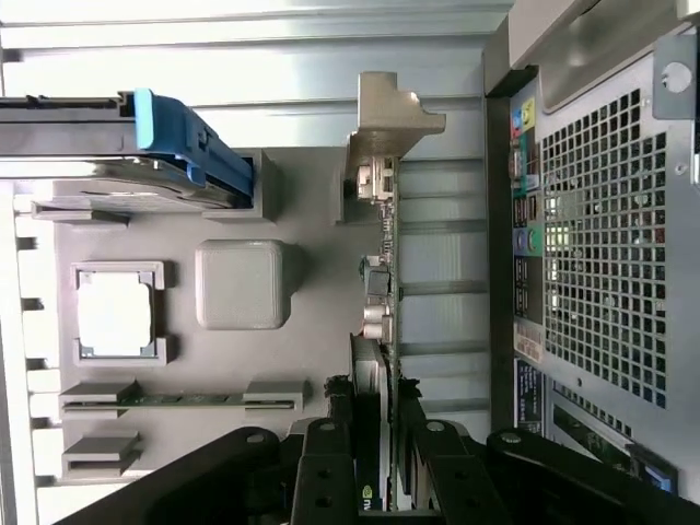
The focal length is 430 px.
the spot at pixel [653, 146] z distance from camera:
14 centimetres
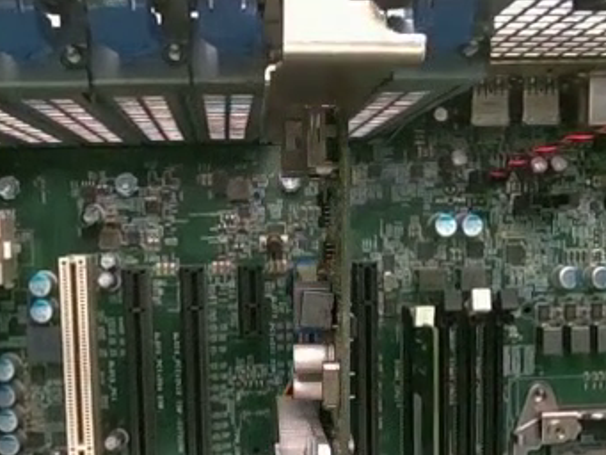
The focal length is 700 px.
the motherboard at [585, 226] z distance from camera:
27 centimetres
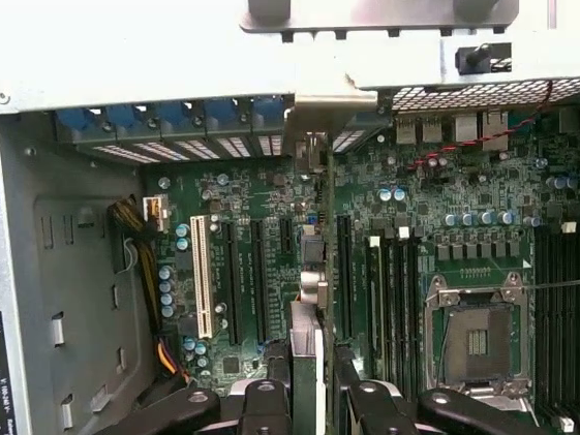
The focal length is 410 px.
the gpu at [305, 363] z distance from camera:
13 centimetres
